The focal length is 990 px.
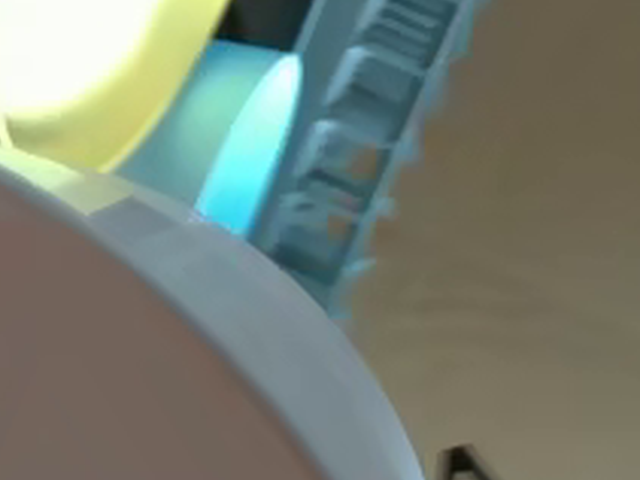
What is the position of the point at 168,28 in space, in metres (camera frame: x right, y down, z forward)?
(-0.052, -0.074, 0.367)

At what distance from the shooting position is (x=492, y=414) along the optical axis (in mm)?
1094

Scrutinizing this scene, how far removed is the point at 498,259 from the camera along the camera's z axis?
3.531 feet

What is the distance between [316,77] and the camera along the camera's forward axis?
0.504m

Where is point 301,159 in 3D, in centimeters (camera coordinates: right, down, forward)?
(-0.7, -4.0, 50.7)

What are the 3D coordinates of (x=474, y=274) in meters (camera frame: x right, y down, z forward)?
(0.172, 0.039, 1.078)

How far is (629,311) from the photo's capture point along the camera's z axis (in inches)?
42.43

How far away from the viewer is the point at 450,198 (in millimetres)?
1072

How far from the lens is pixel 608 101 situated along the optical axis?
106.2cm

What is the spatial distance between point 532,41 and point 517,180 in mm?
148

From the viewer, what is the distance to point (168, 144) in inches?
14.64

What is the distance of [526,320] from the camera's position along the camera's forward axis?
3.547 ft

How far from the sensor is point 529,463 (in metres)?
1.097
